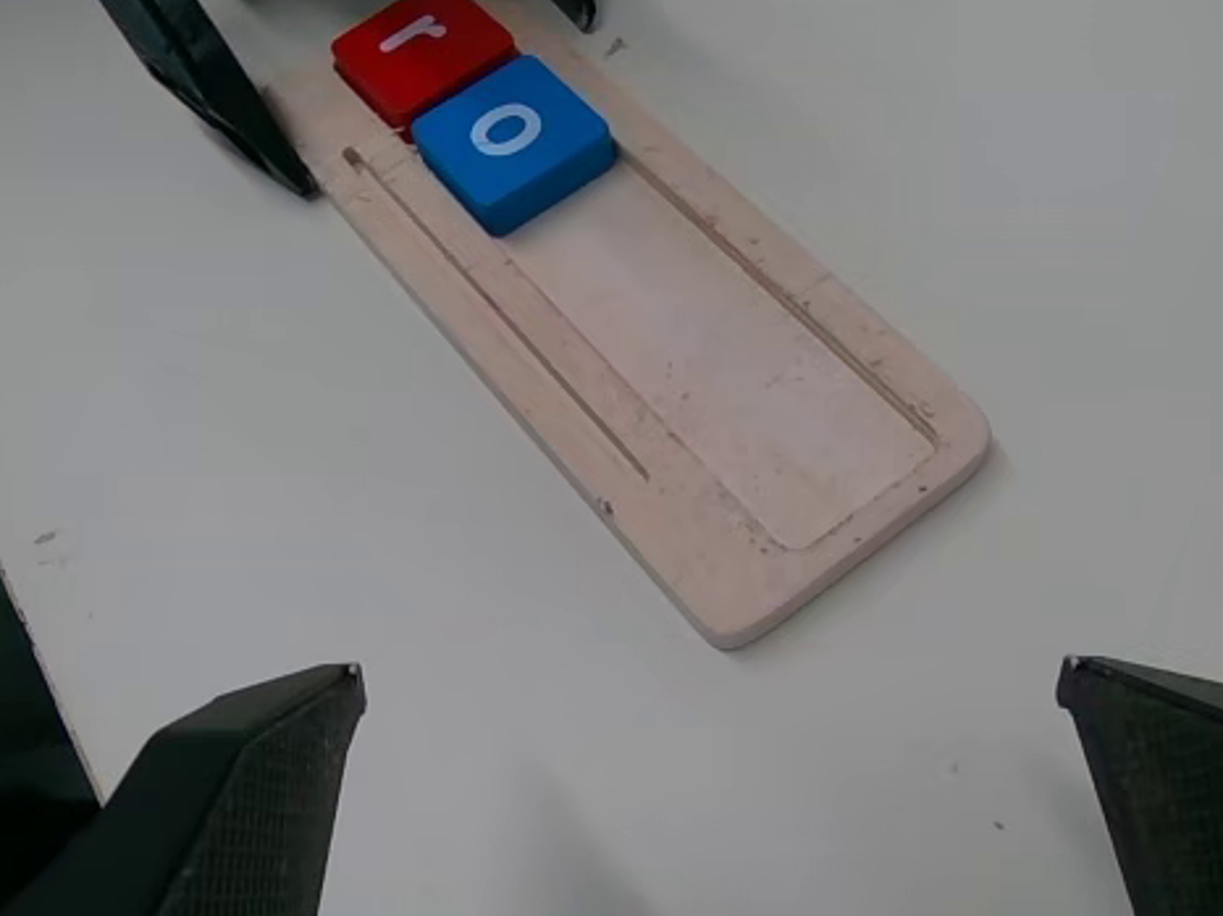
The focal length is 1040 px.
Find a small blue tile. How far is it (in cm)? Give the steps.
Pixel: (513, 143)
Endpoints: (448, 185), (583, 99)
Size in the image = sqrt((583 - 448)**2 + (185 - 99)**2) = 160 px
Real size ~ 3.5 cm
Distance = focal length * real size / size in the image = 1040 * 3.5 / 160 = 22.8 cm
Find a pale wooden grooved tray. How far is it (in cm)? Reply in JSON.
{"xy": [730, 405], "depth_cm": 19.5}
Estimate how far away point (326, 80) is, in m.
0.25
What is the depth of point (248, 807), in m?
0.07
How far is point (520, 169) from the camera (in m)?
0.21
